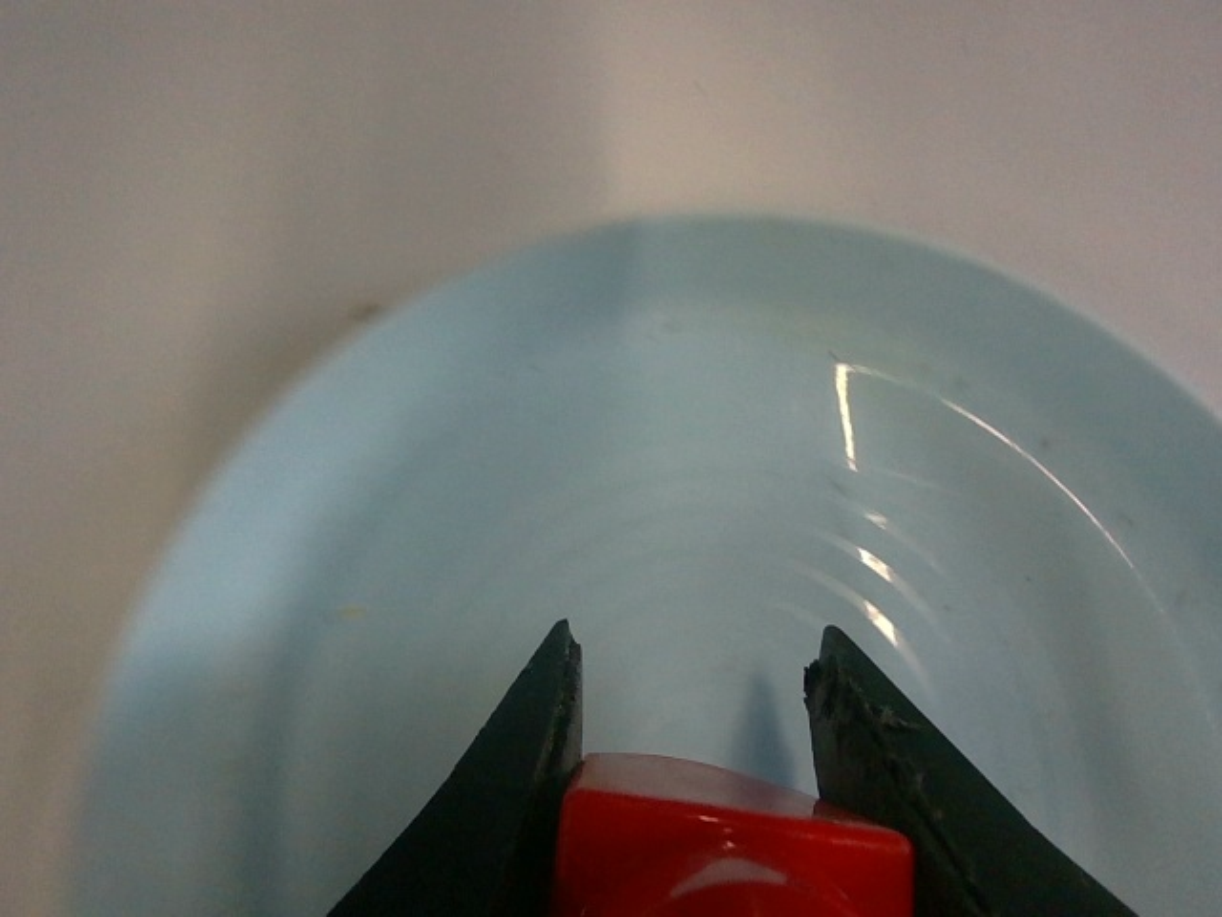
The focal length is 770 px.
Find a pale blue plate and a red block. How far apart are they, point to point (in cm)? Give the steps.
Pale blue plate: pixel (707, 440), depth ~ 14.9 cm
Red block: pixel (663, 835), depth ~ 6.8 cm
Offset in the image plane ~ 4.1 cm
Depth offset = 14.9 - 6.8 = 8.1 cm
Straight-line distance = sqrt(offset in the image plane**2 + depth offset**2) = sqrt(4.1**2 + 8.1**2) = 9.1 cm
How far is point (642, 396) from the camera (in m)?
0.15
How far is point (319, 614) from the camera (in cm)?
13.7
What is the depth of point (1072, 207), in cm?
17.1
